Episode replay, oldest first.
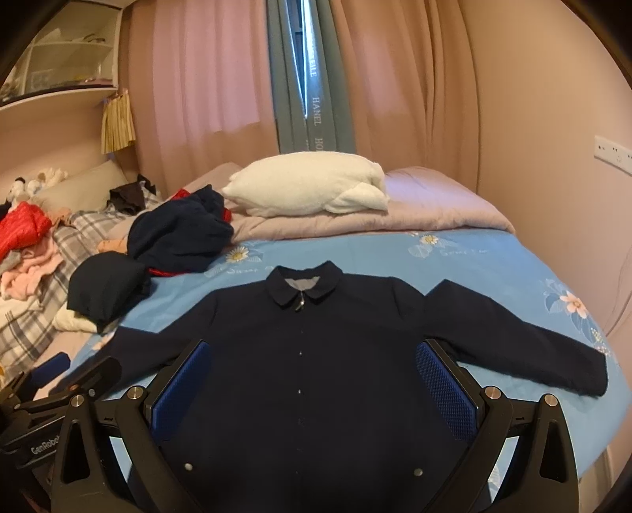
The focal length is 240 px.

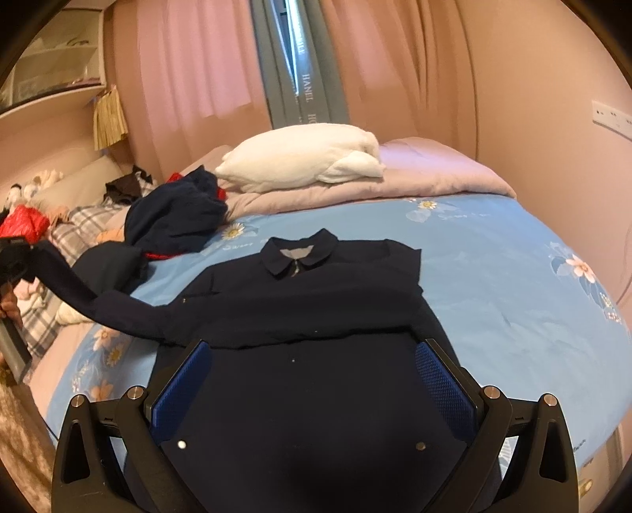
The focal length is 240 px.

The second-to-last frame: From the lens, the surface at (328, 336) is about 417 millimetres away.
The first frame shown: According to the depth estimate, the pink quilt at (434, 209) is 736 millimetres from the camera.
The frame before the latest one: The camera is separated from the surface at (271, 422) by 287 millimetres.
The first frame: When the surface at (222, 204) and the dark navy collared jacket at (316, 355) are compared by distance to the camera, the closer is the dark navy collared jacket at (316, 355).
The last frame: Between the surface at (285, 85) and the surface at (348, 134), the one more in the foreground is the surface at (348, 134).
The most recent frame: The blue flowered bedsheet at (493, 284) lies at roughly 364 millimetres from the camera.
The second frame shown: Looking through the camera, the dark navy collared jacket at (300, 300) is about 376 millimetres away.
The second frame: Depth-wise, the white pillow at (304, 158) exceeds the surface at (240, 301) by 275 millimetres.
